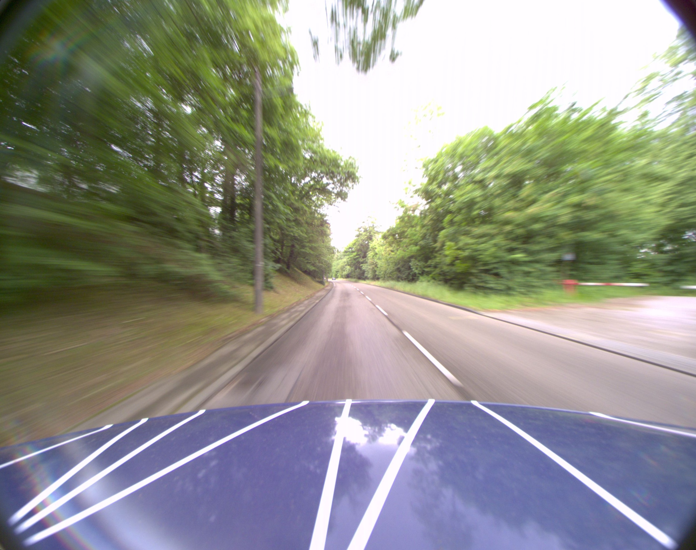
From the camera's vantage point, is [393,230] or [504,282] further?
[393,230]

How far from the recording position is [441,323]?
8249 mm

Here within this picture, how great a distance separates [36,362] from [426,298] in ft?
50.1

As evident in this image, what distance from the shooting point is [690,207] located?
15.5 m

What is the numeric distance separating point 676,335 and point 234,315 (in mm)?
11716

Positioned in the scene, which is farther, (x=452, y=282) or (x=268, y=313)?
(x=452, y=282)

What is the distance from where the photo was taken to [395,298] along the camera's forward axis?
58.0 feet

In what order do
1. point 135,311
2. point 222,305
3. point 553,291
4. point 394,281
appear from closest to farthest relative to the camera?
point 135,311 < point 222,305 < point 553,291 < point 394,281

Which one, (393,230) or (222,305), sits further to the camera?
(393,230)

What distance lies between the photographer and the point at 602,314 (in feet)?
27.3

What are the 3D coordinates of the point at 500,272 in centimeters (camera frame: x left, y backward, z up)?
(-692, -1119, 23)

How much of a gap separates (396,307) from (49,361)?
457 inches

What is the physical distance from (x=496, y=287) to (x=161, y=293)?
42.6ft

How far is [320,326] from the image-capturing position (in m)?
8.26

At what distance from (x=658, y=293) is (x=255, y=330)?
26.8m

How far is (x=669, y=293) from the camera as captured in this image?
1675cm

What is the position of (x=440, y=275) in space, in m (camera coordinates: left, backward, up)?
(-7.70, -20.65, 0.19)

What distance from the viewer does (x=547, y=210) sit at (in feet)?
32.5

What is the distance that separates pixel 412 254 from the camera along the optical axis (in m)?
24.4

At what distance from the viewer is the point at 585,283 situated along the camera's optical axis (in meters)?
12.5

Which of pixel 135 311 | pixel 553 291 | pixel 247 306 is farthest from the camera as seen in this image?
pixel 553 291

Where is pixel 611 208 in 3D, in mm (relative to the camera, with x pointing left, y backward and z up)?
(-10598, -9865, 2780)

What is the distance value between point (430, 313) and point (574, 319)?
4.67 m
